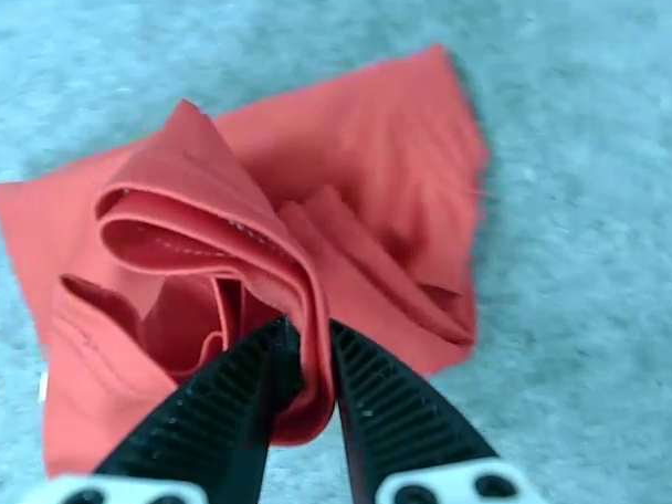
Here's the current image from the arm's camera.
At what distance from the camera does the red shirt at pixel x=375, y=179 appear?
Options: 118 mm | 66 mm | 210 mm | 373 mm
210 mm
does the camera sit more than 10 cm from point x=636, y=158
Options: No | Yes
Yes
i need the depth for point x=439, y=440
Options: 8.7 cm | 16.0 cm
8.7 cm
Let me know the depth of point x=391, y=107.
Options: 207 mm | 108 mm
207 mm
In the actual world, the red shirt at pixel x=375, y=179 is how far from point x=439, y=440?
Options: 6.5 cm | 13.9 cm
13.9 cm
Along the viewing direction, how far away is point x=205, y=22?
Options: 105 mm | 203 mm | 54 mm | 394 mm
203 mm
